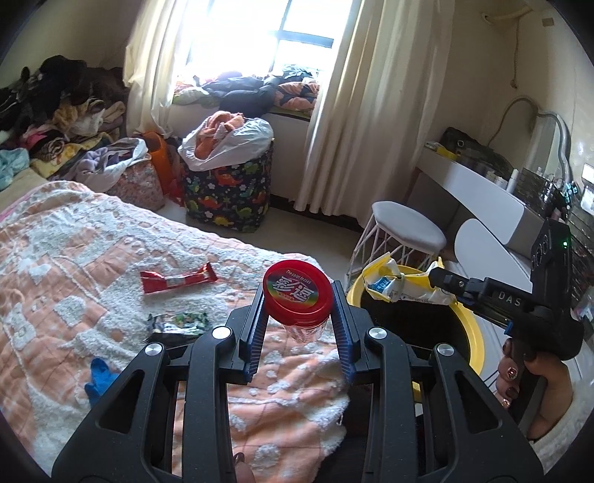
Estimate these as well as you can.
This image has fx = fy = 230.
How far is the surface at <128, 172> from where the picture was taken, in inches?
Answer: Looks like 37.6 inches.
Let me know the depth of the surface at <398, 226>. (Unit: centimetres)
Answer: I'd say 79.1 centimetres.
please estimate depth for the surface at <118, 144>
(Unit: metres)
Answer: The depth is 1.030 metres.
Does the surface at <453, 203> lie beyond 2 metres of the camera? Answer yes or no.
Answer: No
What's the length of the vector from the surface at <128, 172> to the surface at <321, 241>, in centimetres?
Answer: 120.7 centimetres or so.
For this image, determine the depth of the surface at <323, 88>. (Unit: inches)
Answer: Roughly 40.5 inches.
